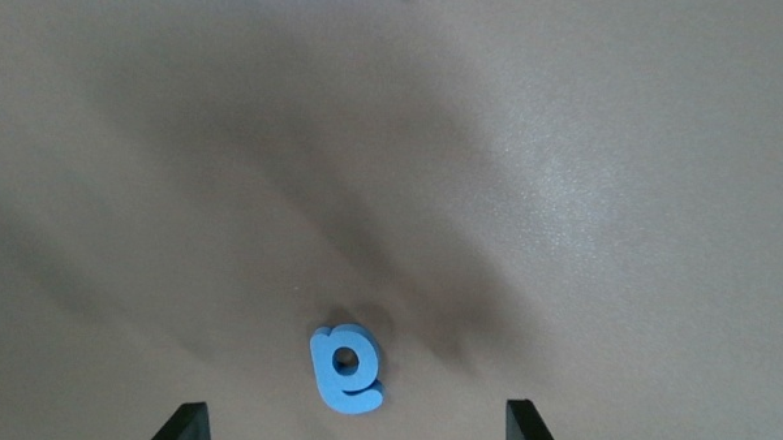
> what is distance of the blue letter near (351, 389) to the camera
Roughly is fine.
Estimated at 0.18 m.
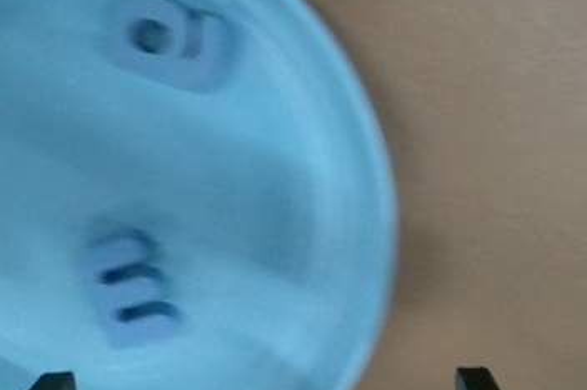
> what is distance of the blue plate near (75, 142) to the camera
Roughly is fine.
Estimated at 0.20 m.
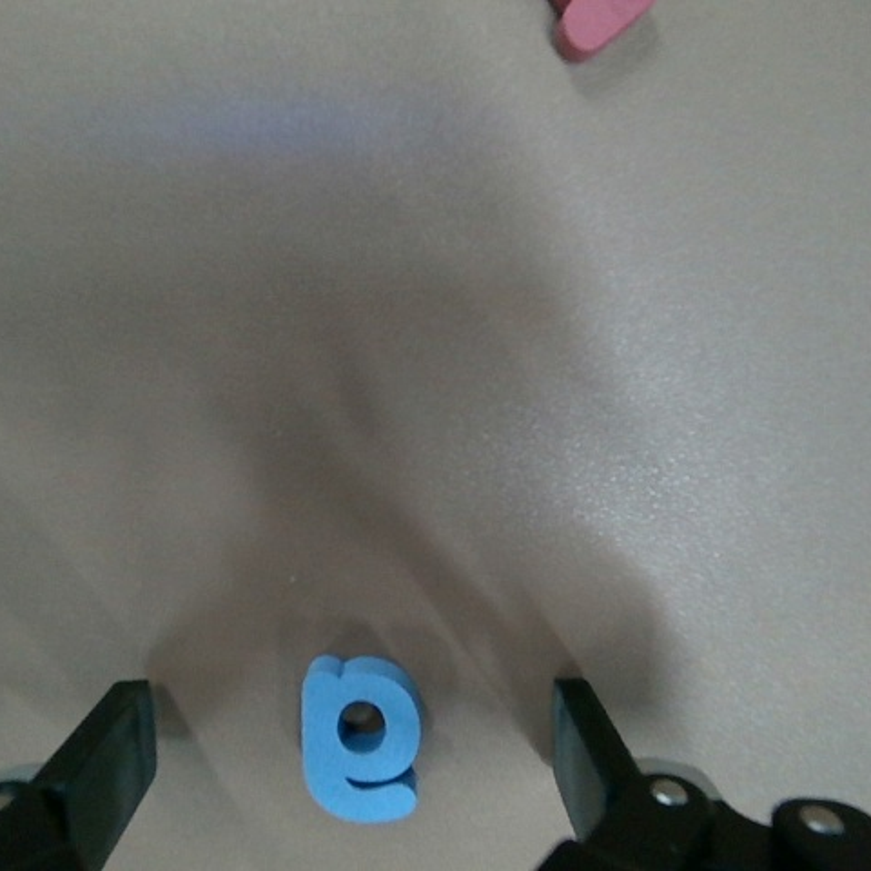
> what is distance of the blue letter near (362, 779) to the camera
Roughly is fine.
Estimated at 0.14 m.
